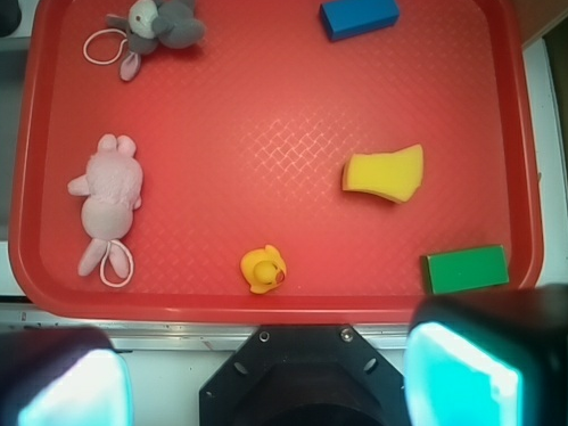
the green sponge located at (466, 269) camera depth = 11.2in
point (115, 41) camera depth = 11.4in
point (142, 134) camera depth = 11.3in
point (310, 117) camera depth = 11.7in
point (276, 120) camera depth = 11.6in
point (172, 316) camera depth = 10.5in
